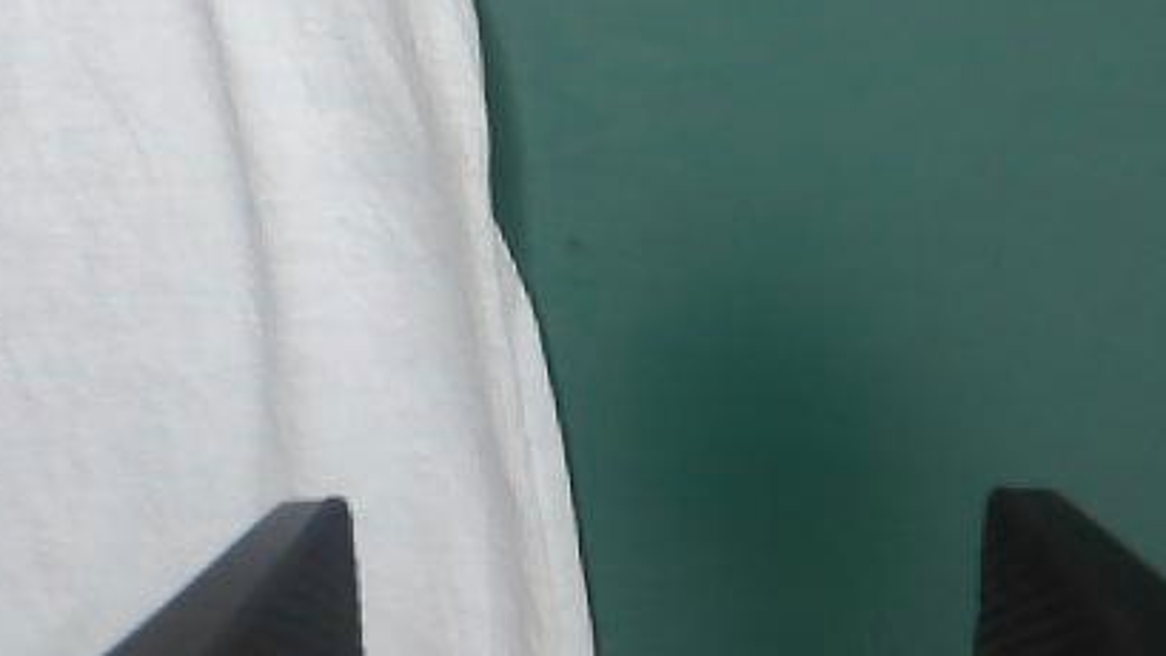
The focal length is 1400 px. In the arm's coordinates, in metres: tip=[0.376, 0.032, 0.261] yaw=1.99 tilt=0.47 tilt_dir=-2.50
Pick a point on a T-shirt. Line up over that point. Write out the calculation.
T-shirt: at (118, 260)
Spot straight below the gripper: (731, 456)
Gap right in the picture ≈ -0.135 m
Gap up in the picture ≈ 0.039 m
Picture right, in the arm's axes = (cos(yaw), sin(yaw)) = (cos(1.99), sin(1.99)) = (-0.407, 0.913)
Picture up, in the arm's axes = (-sin(yaw), cos(yaw)) = (-0.913, -0.407)
Move = gap right × picture right + gap up × picture up = -0.135 × (-0.407, 0.913) + 0.039 × (-0.913, -0.407) = (0.019, -0.139) m
Goal = tip + move = (0.376, 0.032) + (0.019, -0.139) = (0.395, -0.107) m
Distance to move = √(0.019² + (-0.139)²) = 0.140 m
Lined up before the move (within 0.02 m)? 0.140 ≥ 0.02, so no
